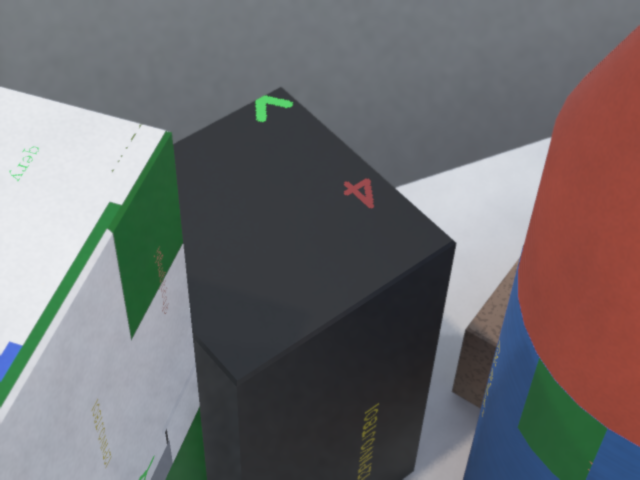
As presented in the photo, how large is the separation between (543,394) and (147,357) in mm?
76

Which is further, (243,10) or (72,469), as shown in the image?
(243,10)

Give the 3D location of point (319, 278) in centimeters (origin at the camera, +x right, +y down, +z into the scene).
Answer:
(0.0, 0.9, 27.2)

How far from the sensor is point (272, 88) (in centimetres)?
83.4

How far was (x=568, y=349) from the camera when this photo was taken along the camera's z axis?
0.208 m

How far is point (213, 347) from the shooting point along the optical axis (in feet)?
0.849

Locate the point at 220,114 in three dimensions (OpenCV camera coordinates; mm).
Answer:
(-71, -90, 831)

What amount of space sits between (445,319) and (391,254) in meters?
0.137

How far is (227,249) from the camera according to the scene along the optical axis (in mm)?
277

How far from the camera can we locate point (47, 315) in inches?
6.65

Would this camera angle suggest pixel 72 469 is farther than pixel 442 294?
No

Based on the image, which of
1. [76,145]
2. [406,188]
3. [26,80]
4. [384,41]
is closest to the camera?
[76,145]

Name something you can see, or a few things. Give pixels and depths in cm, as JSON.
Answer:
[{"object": "box", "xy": [306, 300], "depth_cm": 26.8}]

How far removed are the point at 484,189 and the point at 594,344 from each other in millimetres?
252

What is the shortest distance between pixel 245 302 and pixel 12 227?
94 mm

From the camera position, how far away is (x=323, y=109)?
873 mm

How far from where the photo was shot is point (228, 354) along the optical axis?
25.8 centimetres

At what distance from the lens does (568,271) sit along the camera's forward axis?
198mm
